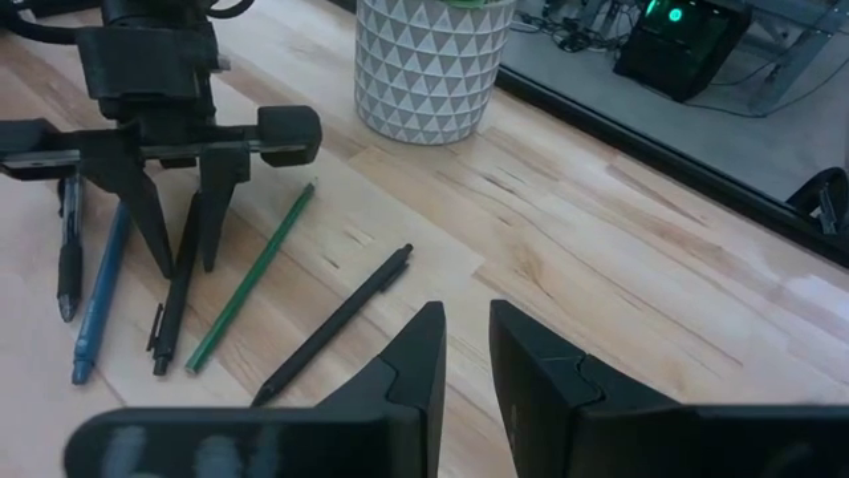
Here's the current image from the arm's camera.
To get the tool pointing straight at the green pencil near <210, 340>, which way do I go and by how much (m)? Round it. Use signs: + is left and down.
[0.14, 0.09]
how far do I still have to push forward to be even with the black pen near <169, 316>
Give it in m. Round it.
0.12
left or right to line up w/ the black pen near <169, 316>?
left
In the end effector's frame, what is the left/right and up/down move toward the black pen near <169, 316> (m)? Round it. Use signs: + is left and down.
[0.16, 0.07]
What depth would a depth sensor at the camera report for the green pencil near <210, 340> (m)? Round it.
0.25
